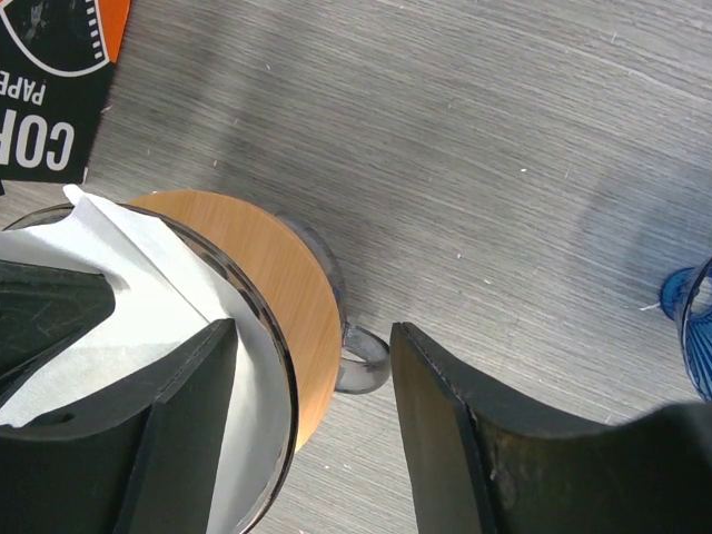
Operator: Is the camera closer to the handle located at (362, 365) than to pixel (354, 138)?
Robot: Yes
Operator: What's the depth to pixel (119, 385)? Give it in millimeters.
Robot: About 89 mm from the camera.
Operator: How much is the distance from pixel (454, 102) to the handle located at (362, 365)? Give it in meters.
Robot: Around 0.154 m, point to point.
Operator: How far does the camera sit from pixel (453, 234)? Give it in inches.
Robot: 10.9 in from the camera.
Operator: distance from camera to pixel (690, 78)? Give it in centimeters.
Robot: Its depth is about 26.1 cm.
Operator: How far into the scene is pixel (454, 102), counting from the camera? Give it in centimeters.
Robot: The depth is 27.0 cm.
